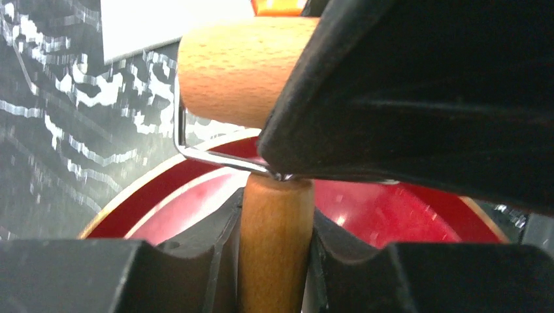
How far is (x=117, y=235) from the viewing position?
0.161 metres

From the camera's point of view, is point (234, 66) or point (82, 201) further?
point (82, 201)

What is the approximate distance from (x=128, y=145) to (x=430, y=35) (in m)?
0.194

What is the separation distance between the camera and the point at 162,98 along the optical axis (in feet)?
0.688

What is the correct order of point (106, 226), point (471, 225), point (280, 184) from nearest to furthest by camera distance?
1. point (280, 184)
2. point (106, 226)
3. point (471, 225)

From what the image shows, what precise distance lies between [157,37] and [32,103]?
0.100 metres

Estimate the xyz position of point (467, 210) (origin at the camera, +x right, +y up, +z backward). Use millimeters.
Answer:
(139, -36, -198)

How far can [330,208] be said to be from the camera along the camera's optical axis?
201 mm

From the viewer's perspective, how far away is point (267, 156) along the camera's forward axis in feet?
0.246

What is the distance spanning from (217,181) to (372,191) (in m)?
0.114

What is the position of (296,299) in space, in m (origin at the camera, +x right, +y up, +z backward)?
(0.007, -0.043, -0.086)

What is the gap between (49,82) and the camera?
196 mm

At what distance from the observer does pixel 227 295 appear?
0.080m

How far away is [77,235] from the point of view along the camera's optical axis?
0.165 meters

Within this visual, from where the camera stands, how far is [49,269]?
32 mm

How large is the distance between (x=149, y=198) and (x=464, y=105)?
16.3 cm

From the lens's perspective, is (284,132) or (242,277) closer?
(284,132)

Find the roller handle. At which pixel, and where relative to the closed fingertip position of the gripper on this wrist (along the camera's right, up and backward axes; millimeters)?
(274, 228), offset (3, -1, 71)
